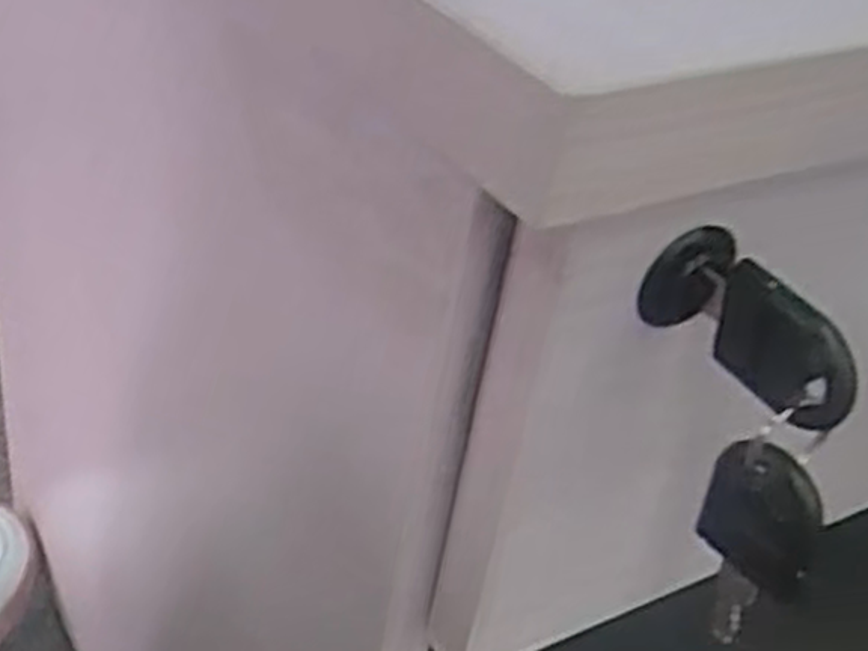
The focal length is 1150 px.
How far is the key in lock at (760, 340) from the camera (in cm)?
21.1
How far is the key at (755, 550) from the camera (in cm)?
23.0
